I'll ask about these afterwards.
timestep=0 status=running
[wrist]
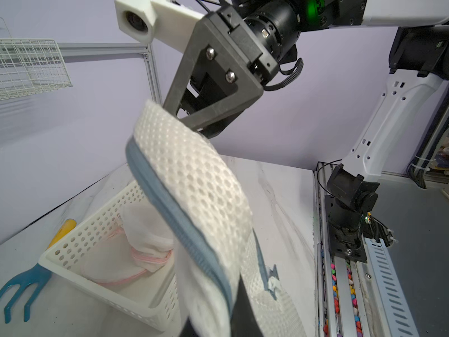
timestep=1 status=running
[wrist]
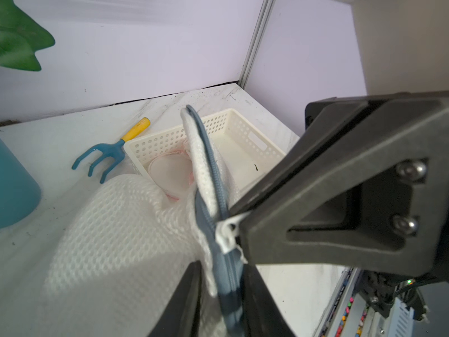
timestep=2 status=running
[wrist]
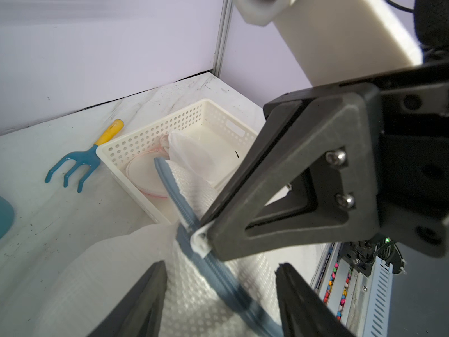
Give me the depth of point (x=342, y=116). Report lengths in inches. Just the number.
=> 2.8
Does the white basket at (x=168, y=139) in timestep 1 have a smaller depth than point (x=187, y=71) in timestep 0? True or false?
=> False.
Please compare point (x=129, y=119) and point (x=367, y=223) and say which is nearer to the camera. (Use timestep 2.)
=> point (x=367, y=223)
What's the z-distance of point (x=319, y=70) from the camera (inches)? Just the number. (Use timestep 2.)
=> 4.0
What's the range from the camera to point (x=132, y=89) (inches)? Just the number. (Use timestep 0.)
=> 29.4
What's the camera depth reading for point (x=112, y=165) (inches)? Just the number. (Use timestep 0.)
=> 28.2
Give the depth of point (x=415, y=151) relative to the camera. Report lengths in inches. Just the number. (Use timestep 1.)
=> 2.4
